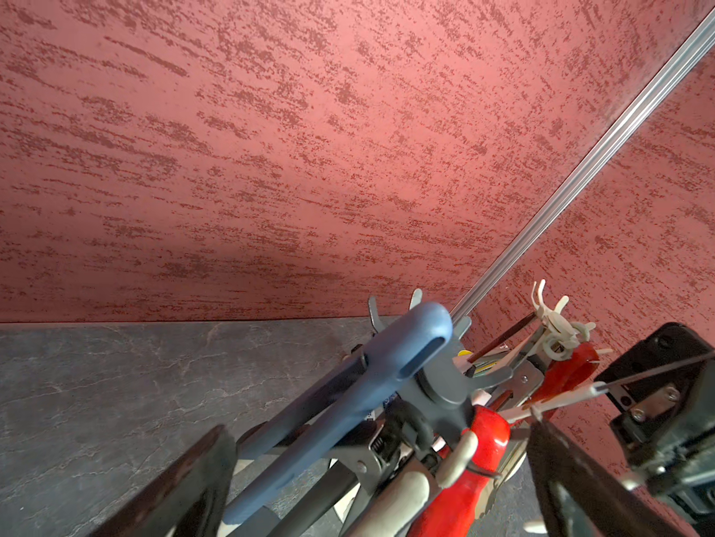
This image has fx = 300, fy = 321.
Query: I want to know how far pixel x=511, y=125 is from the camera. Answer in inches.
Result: 20.6 inches
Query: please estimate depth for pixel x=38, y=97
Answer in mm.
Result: 311 millimeters
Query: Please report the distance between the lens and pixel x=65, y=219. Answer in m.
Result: 0.395 meters
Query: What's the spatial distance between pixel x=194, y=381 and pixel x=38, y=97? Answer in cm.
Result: 37.1 centimeters
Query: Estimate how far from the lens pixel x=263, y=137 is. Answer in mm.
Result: 398 millimeters
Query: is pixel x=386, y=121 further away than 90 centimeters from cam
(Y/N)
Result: N
